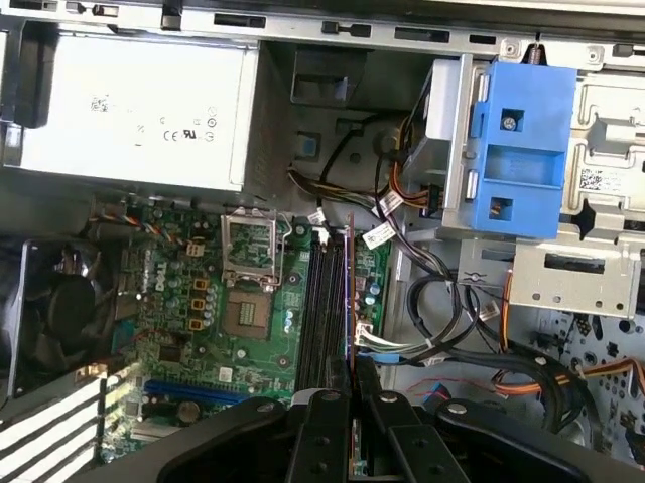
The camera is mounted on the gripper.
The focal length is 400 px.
Input: depth from camera for the surface at column 423, row 451
A rough figure will do. Say it as you would aloud.
Output: eighty-five millimetres
Input: What's the distance between the surface at column 101, row 176 and the surface at column 588, row 386? A rough figure will do. Say it as you would aloud.
Output: three hundred forty-nine millimetres
Input: Between the surface at column 65, row 312 and the surface at column 549, row 376, what's the distance? A rough figure will do. Say it as you would aloud.
Output: three hundred thirty-two millimetres
Input: Report the depth value at the surface at column 457, row 92. A rough figure will do. Say it as you would aloud.
Output: two hundred two millimetres
Input: please estimate depth for the surface at column 549, row 376
A rough figure will do. Say it as you would aloud.
Output: two hundred seventy-three millimetres
Input: What depth would a depth sensor at the camera report for the surface at column 84, row 418? A rough figure will do. Say it as you would aloud.
Output: three hundred forty-eight millimetres
